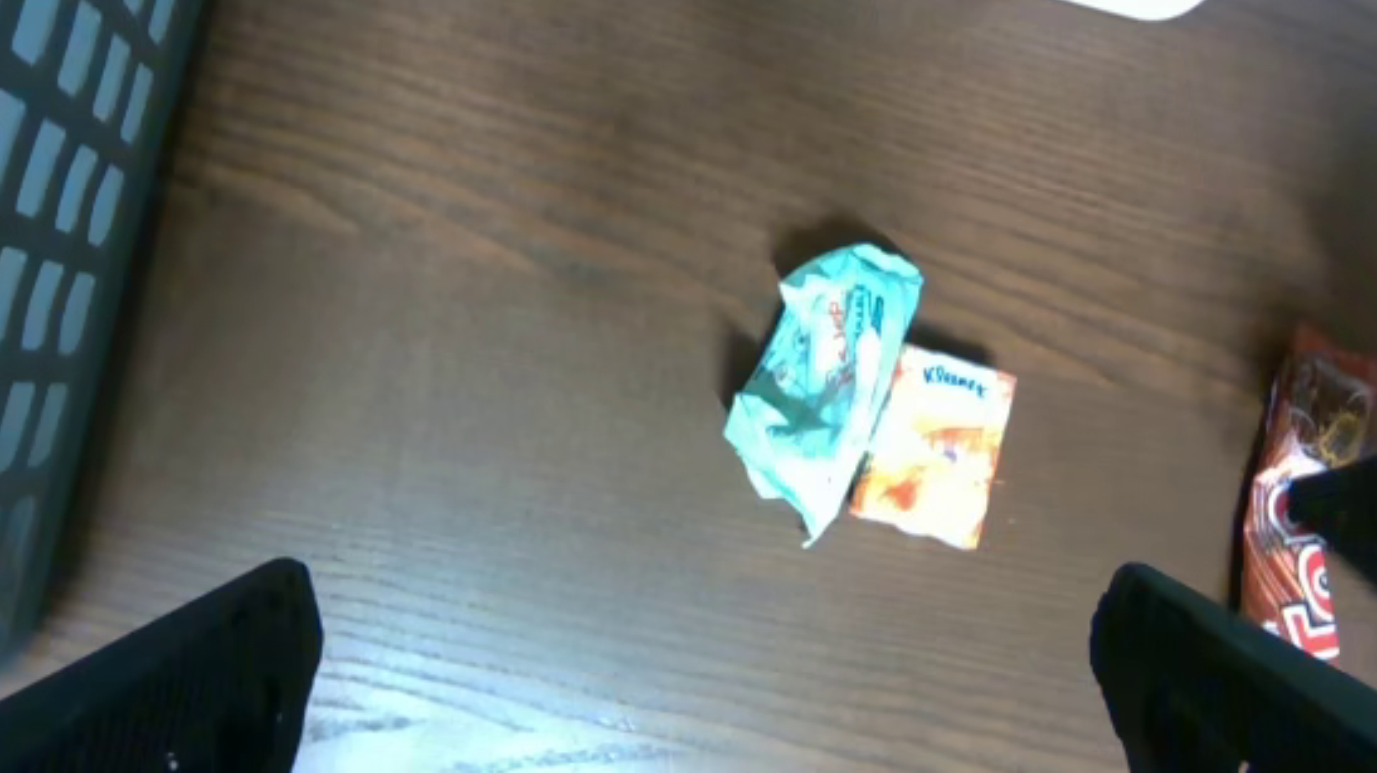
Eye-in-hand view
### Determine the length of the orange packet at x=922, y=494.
Roughly 74 millimetres.

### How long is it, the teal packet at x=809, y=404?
Roughly 109 millimetres.

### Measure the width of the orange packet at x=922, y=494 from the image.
Roughly 50 millimetres.

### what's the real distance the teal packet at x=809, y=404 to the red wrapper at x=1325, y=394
Roughly 272 millimetres.

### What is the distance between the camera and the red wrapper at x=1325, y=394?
Roughly 392 millimetres.

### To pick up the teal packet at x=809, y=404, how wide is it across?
Roughly 48 millimetres.

